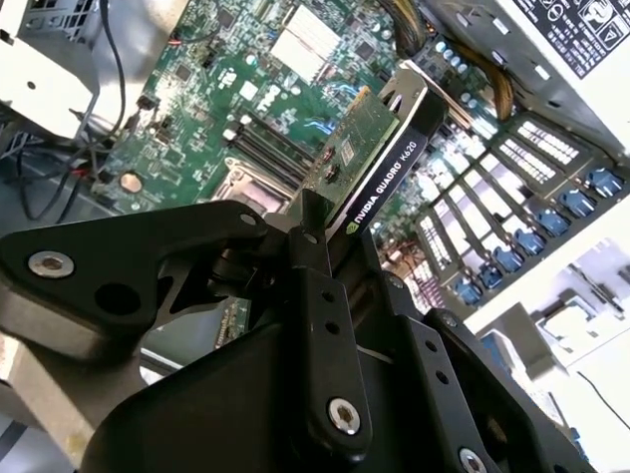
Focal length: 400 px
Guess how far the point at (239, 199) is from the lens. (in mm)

Around 400mm

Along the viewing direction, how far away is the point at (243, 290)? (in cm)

Around 10.9cm

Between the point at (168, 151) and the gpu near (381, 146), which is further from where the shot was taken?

The point at (168, 151)

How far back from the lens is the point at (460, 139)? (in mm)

Around 370mm

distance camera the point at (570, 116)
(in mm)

Around 263mm

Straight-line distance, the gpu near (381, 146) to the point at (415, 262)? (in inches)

Around 11.8in

